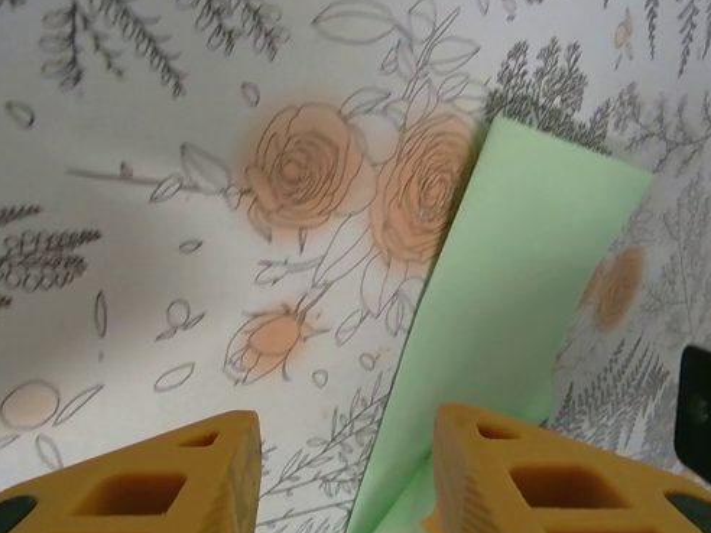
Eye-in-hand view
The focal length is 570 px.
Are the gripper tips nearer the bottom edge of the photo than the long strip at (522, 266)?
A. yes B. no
A
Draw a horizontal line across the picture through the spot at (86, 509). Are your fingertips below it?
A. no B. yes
A
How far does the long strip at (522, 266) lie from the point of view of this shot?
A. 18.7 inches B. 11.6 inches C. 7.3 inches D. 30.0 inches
C
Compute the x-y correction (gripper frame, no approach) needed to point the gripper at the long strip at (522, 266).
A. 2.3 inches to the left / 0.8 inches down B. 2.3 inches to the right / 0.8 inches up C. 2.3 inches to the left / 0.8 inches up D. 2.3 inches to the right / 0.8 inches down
D
